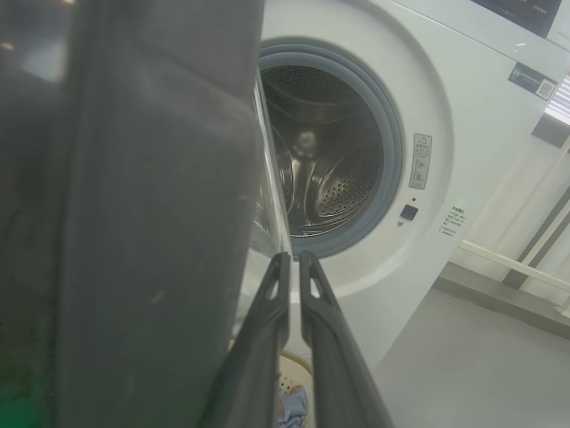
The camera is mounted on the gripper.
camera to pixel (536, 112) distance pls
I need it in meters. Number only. 0.375
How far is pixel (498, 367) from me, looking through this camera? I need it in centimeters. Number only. 92.4
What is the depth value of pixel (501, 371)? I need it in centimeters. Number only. 90.6
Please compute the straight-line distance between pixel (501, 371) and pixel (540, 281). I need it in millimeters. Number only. 879
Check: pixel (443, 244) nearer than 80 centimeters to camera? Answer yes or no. yes
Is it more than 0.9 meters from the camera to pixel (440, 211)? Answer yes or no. no
